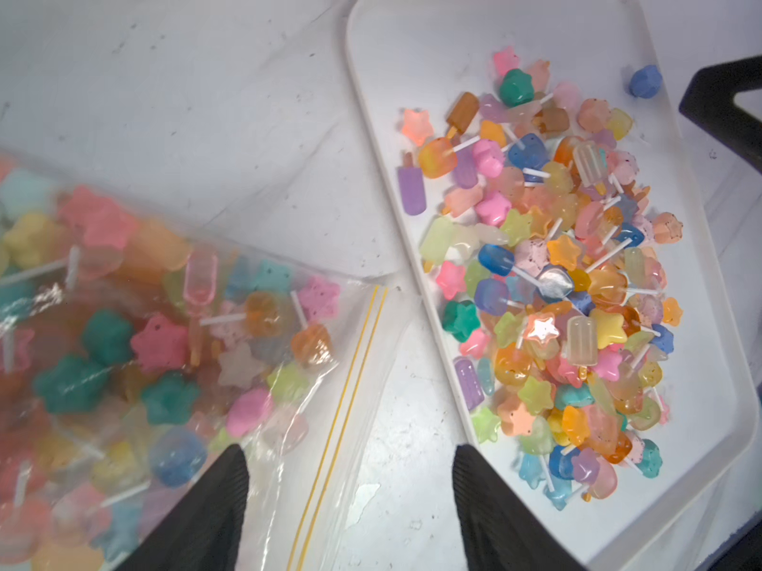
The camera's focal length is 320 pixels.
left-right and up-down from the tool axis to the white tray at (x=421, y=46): 4.2 centimeters right, 12.1 centimeters up
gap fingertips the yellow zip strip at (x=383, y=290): 10.8 centimeters
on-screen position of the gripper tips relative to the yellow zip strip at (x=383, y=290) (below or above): below
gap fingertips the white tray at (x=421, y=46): 22.8 centimeters
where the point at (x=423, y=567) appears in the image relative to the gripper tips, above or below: below
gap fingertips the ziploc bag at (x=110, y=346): 11.4 centimeters
